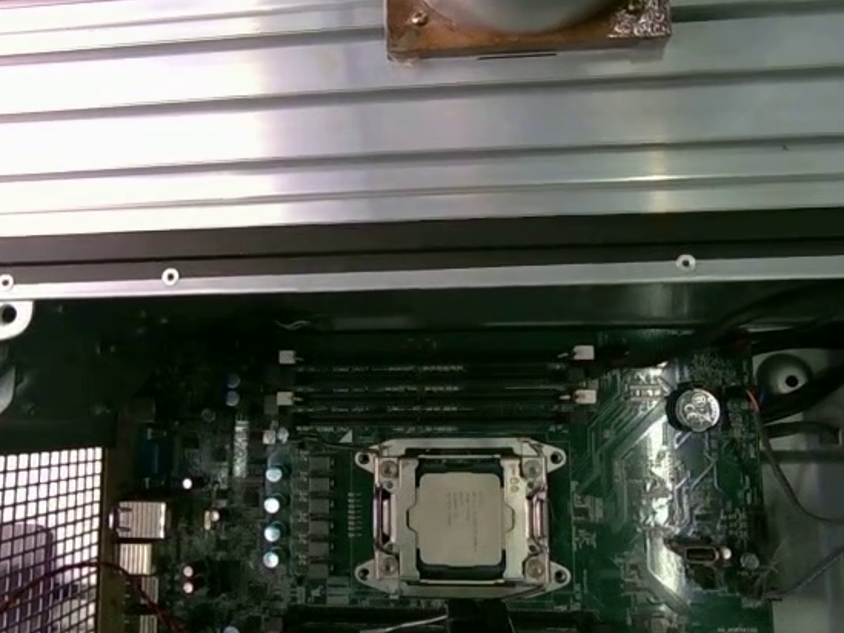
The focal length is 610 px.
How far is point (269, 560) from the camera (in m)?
0.30
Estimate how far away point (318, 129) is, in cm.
32.7
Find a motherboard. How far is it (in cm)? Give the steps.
Pixel: (335, 483)
Edges: (116, 511), (763, 511)
Size in the image = 763 - 116 = 647 px
Actual size ≈ 31.8 cm
Depth = focal length * actual size / size in the image = 610 * 31.8 / 647 = 30.0 cm
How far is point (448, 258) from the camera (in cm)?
14.8
